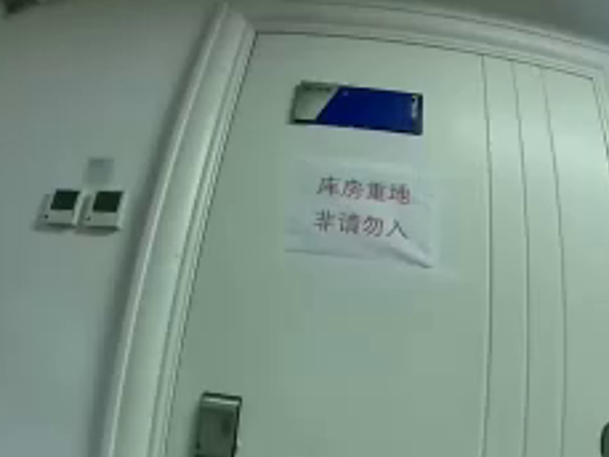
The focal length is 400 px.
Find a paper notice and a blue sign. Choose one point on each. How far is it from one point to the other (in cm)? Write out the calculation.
Paper notice: at (363, 219), depth ≈ 77.1 cm
Blue sign: at (357, 104), depth ≈ 84.3 cm
Gap in the image plane ≈ 27.3 cm
Depth gap = 84.3 − 77.1 = 7.2 cm
Straight-line distance = √(gap in the image plane² + depth gap²) = √(27.3² + 7.2²) = 28.2 cm
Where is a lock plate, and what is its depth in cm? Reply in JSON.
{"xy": [222, 445], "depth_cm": 64.9}
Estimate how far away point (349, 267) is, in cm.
74.5
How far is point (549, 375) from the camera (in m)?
0.688
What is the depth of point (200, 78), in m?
0.837
